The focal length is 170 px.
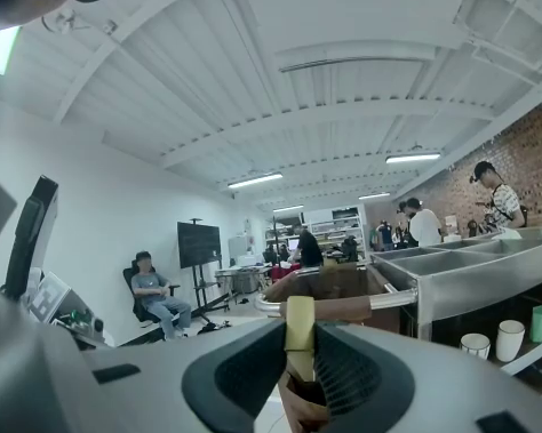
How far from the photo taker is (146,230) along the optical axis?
272.2cm

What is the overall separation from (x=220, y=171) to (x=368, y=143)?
334.0cm

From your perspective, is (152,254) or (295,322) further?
(152,254)

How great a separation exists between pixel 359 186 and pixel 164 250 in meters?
4.93

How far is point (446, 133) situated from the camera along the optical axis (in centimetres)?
219.3

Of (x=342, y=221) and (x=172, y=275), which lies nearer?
(x=172, y=275)

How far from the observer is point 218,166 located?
12.469ft

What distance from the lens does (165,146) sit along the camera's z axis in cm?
293.1

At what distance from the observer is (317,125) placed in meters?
2.65

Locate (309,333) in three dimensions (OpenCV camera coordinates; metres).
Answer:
(0.021, 0.070, 0.087)

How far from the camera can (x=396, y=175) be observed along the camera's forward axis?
159.76 inches

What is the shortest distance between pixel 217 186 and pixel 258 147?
6.441ft

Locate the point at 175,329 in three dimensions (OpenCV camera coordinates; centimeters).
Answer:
(-149.7, 163.7, 215.4)

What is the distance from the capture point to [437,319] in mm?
173

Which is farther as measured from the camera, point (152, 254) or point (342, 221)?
point (342, 221)

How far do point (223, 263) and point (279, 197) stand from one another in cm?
246.0

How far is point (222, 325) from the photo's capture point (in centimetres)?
268.4

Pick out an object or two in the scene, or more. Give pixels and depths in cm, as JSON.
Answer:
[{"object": "pocket", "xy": [327, 283], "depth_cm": 60.5}, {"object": "box", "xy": [300, 336], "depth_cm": 8.8}]
